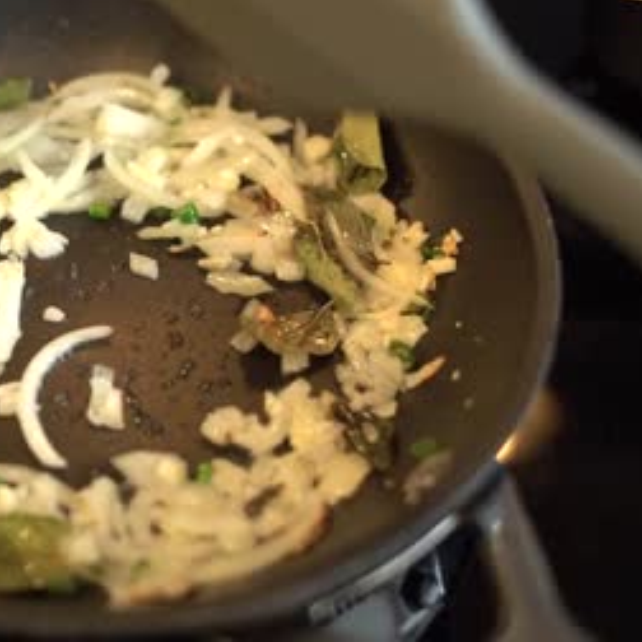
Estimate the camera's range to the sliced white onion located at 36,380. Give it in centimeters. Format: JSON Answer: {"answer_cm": 54.8}
